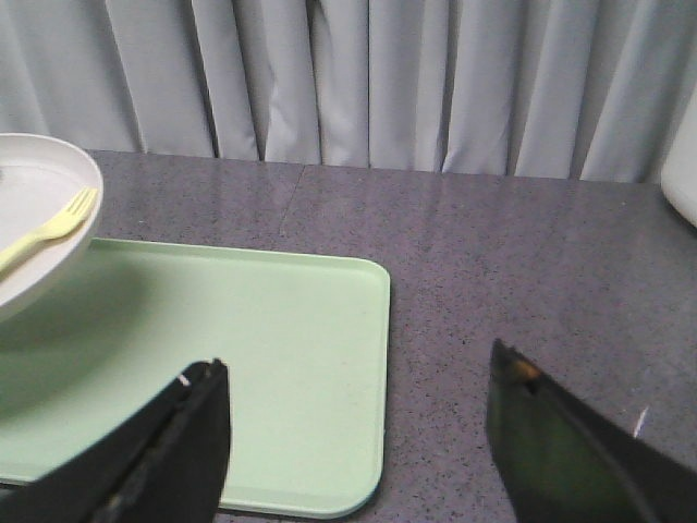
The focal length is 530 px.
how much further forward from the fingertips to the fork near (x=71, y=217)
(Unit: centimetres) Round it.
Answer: 30 centimetres from the fingertips.
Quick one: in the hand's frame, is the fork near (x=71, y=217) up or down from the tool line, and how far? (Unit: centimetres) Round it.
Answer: It's 5 centimetres down.
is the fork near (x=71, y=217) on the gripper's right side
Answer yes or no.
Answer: no
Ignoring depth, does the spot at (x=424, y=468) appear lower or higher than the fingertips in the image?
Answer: The spot at (x=424, y=468) is lower in the image.
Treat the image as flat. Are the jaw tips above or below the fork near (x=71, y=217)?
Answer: In the image, the jaw tips are below the fork near (x=71, y=217).
